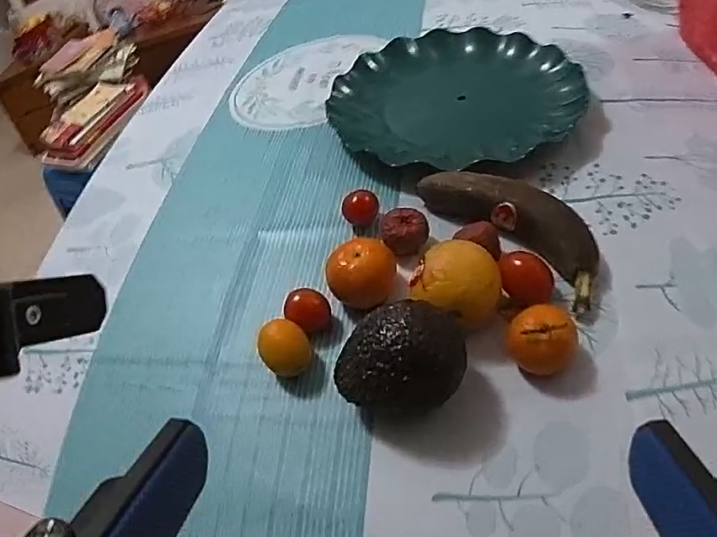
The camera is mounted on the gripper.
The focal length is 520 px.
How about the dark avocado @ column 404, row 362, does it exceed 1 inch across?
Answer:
yes
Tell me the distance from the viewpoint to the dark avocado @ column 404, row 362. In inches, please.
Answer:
9.8
